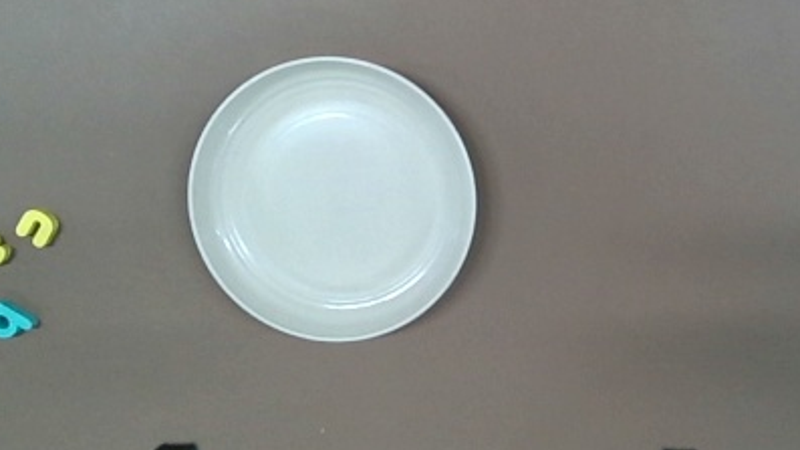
1. In the real world, how wide is the plate at [329, 178]?
19.7 centimetres
